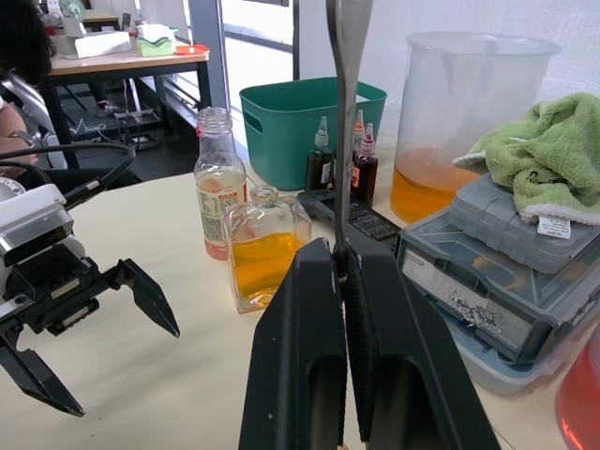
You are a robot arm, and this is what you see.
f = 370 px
Which is closer: the spot at (473, 119), the spot at (575, 204)? Use a full sentence.
Answer: For the spot at (473, 119) versus the spot at (575, 204), closer to the camera is the spot at (575, 204).
So how far away from us is the spot at (242, 95) in this picture? Use a full sentence.
Answer: Along the camera's viewing axis, the spot at (242, 95) is 0.677m out.
So how far away from us is the spot at (441, 85) in this picture? Use a full sentence.
Answer: From where the picture was taken, the spot at (441, 85) is about 0.463m away.
Estimate how far the spot at (535, 297) lies from the spot at (491, 332) in the physical scene. Use a full sentence.
Answer: As the crow flies, the spot at (491, 332) to the spot at (535, 297) is 0.051m.
What's the camera's distance to the spot at (491, 332)? Use a full sentence.
Answer: The spot at (491, 332) is at a depth of 0.342m.
Would you say the spot at (525, 174) lies more than 0.23m from where the camera is? Reply YES or NO.
Answer: YES
Let me check the distance from the spot at (441, 85) to the spot at (242, 95). Use a full sentence.
Answer: Taking depth into account, the spot at (441, 85) and the spot at (242, 95) are 0.362m apart.
